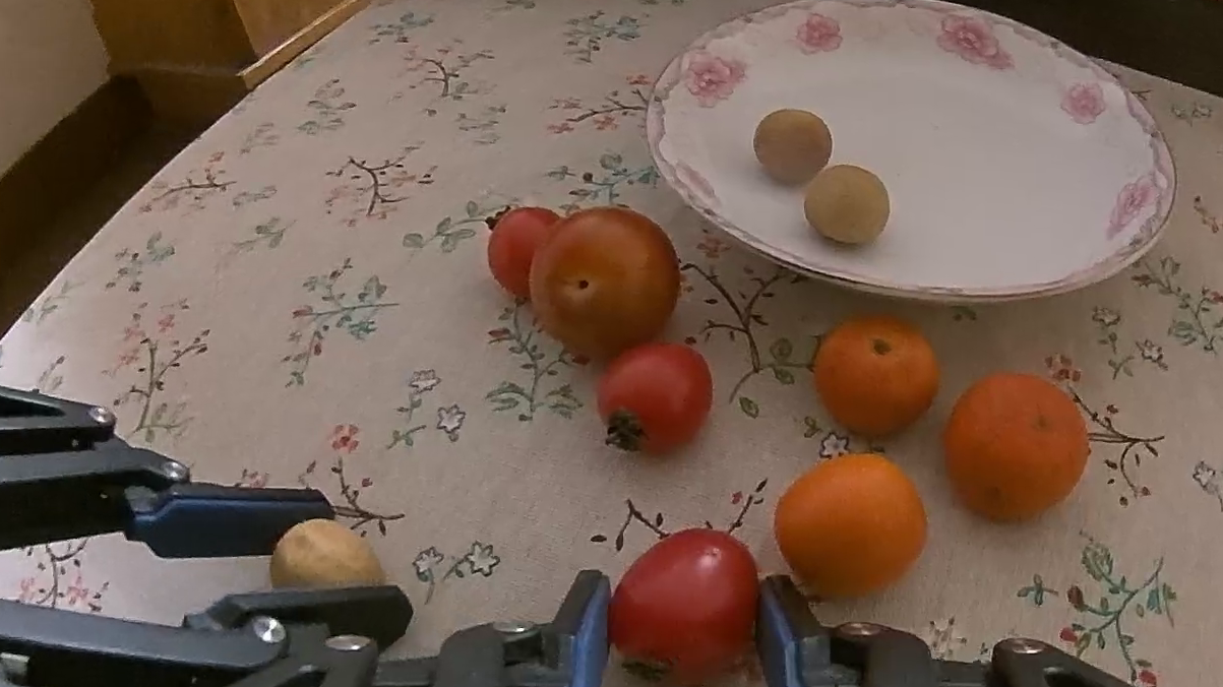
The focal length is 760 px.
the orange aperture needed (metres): 0.033
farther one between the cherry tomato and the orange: orange
